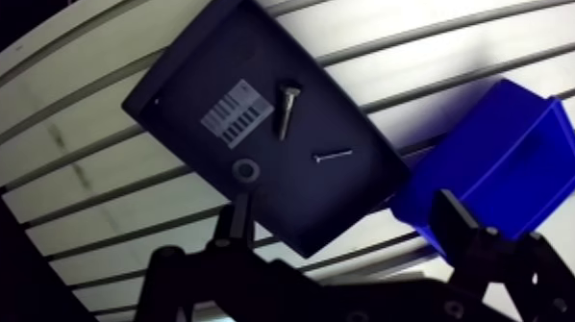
- Estimate how far from the lens the thin screw located at (333, 156) is. Round it. Write numbers in words.
- Thirty-one centimetres
- Say the depth of the dark tray located at (307, 211). Round it. Write numbers in words.
- Thirty-three centimetres
- How far away does the spot at pixel (537, 168) sit from the point where this was shot? Round it. Write numbers in words.
- Thirty centimetres
- How far is the thin screw located at (333, 156) to the dark tray located at (307, 211)? Round it. Write numbers in words.
- Six centimetres
- How much distance lies between the washer located at (247, 170) and the spot at pixel (195, 157), point to point? Round it. Write numbers in words.
- Five centimetres
- I need to know if the washer located at (247, 170) is closer than 20 centimetres to the camera.
- No
- From where the camera stands, is the spot at pixel (177, 73) or the spot at pixel (502, 190) closer?
- The spot at pixel (177, 73)
- Is distance camera to the spot at pixel (195, 157) smaller than 16 centimetres?
- No
